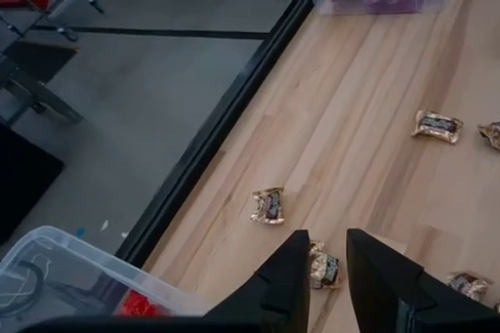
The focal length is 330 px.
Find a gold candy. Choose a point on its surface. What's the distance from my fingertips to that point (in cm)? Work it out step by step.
Where the fingertips would meet: at (324, 245), depth: about 11.0 cm
Gold candy: at (438, 126), depth: about 37.0 cm
Forward = object depth - fingertip depth = 37.0 - 11.0 = 26.0 cm
Right of the fingertips: about 15.2 cm
Down from the fingertips: about -8.7 cm
Total distance = sqrt(forward^2 + right^2 + down^2) = sqrt(26.0^2 + 15.2^2 + (-8.7)^2) = 31.3 cm
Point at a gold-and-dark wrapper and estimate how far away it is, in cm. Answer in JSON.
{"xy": [467, 282], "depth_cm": 27.7}
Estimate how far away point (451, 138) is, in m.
0.362
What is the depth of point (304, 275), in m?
0.078
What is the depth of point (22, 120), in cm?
274.3
